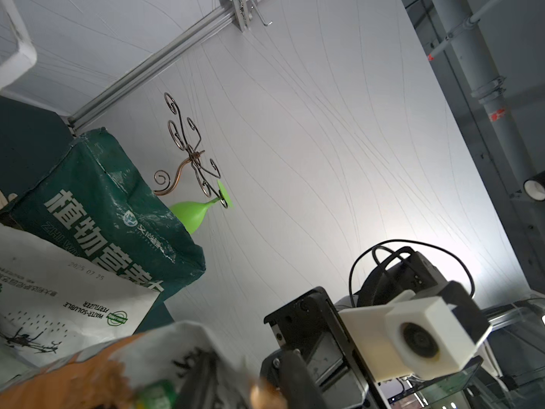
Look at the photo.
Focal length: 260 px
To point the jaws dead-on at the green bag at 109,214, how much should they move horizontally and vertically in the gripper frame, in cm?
Go 15.5 cm left and 3.3 cm down.
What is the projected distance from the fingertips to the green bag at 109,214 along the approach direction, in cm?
Around 19.5 cm forward.
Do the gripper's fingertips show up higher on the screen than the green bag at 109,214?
No.
